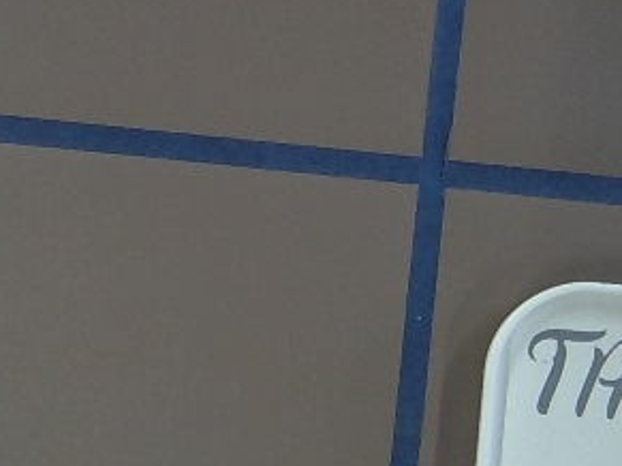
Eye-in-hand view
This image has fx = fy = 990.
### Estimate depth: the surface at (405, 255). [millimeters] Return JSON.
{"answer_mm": 359}

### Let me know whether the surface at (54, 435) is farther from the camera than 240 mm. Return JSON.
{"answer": true}

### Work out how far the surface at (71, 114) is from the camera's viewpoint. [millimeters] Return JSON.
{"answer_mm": 349}

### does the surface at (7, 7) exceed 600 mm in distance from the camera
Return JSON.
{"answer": false}

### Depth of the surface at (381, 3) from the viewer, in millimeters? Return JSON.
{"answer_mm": 360}

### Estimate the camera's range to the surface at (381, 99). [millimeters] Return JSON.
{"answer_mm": 359}

